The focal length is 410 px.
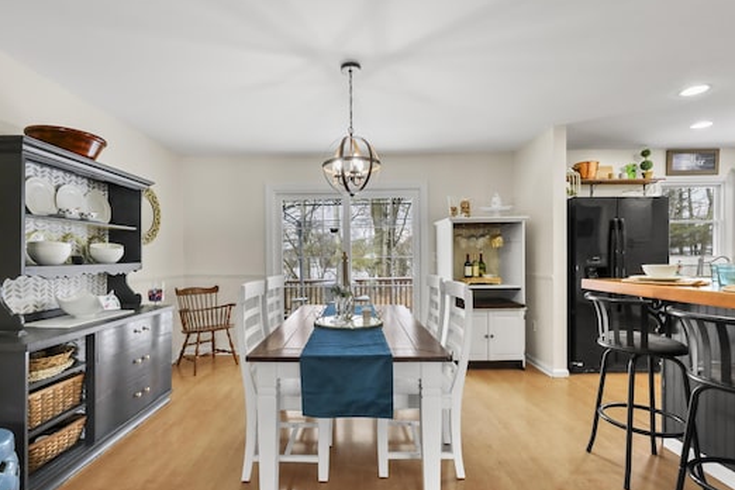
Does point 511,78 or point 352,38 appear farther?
point 511,78

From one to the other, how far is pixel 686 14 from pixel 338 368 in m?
2.53

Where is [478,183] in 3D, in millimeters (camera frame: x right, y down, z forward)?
(1329, -734, 5083)

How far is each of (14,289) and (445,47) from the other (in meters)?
2.97

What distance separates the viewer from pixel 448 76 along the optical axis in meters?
2.91

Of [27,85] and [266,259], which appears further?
[266,259]

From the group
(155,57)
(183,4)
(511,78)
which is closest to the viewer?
(183,4)

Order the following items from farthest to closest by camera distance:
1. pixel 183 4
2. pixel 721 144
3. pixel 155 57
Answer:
pixel 721 144
pixel 155 57
pixel 183 4

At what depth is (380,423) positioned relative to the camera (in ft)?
7.31

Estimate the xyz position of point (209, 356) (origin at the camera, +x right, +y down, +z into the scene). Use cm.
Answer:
(-186, 132, 472)

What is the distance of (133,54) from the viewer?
2494 mm

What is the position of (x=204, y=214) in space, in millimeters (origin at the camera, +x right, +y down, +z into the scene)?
(-1985, -362, 4954)

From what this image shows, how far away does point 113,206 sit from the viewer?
3.28 metres

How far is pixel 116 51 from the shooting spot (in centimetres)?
246

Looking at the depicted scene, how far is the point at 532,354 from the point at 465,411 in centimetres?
174

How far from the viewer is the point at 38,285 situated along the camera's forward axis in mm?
2591

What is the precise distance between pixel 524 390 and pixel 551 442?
3.39ft

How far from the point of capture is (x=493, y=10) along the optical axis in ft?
7.05

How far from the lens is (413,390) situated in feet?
6.63

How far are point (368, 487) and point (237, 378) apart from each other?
223cm

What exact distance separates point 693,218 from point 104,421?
6188 millimetres

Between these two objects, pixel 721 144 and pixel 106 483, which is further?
pixel 721 144

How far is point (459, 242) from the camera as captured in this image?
4.86 meters
